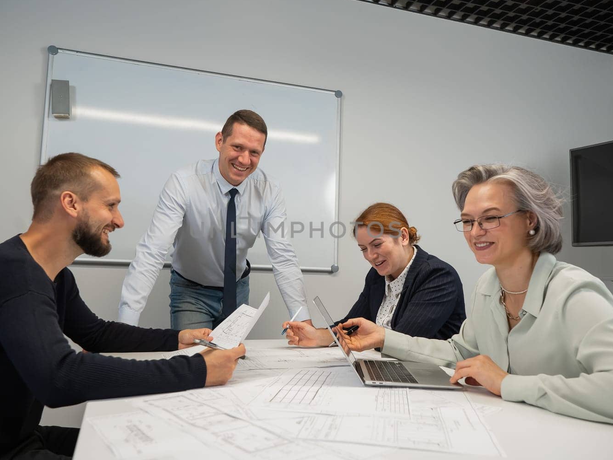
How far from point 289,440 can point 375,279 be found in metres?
1.58

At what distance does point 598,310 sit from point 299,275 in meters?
1.63

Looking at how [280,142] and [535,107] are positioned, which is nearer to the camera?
[280,142]

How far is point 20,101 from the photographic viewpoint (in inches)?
104

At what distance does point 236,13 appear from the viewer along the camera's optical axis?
10.2 ft

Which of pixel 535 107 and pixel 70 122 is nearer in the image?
pixel 70 122

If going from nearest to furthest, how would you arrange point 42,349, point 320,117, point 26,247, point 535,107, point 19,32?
1. point 42,349
2. point 26,247
3. point 19,32
4. point 320,117
5. point 535,107

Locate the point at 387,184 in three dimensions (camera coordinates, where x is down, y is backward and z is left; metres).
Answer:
(-0.33, -3.44, -0.58)

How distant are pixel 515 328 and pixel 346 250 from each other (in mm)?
2089

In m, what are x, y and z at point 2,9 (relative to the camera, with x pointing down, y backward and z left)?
(-1.24, -2.63, 1.72)

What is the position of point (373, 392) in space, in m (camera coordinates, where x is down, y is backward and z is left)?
(0.38, -1.11, -0.15)

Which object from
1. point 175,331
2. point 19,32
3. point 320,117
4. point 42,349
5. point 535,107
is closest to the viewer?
point 42,349

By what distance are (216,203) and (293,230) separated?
2.71 feet

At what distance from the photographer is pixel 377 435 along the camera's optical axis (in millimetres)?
797

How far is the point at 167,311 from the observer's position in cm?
285

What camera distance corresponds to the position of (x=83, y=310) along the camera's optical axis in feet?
4.93

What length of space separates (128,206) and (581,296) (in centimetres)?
245

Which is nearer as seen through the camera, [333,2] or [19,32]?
[19,32]

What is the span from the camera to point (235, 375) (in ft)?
4.08

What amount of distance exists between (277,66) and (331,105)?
0.45m

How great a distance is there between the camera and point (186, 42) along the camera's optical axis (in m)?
2.99

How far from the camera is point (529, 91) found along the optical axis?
3931 mm

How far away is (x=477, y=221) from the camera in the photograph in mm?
1360
